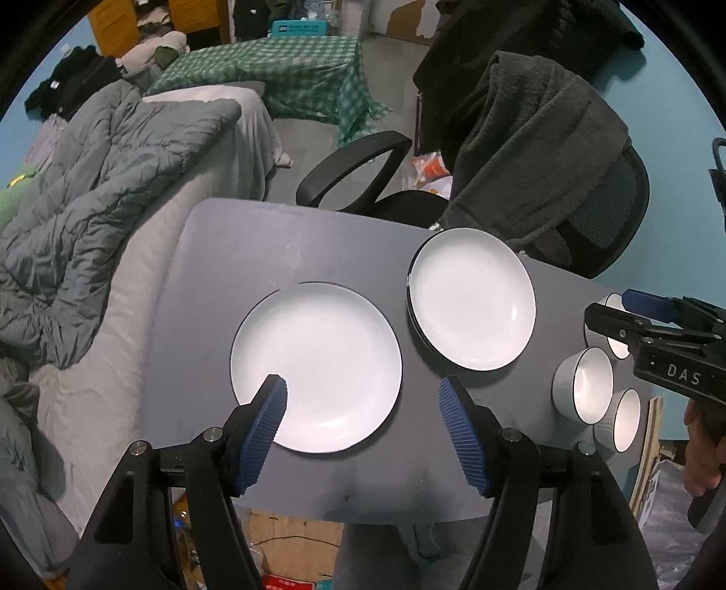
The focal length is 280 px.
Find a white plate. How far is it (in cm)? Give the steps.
Location: (321, 336)
Opposite edges: (259, 303), (376, 429)
Size in the image = √((376 − 259)² + (429 − 303)²) = 172 px
Actual size ≈ 16.9 cm
Distance = focal length × actual size ÷ size in the image = 280 × 16.9 ÷ 172 = 27.5 cm
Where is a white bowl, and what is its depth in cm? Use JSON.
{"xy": [583, 377], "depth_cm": 31.1}
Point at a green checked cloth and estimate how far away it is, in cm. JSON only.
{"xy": [313, 78], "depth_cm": 95.0}
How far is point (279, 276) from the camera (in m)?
0.31
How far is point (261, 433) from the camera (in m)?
0.08
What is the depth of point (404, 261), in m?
0.33
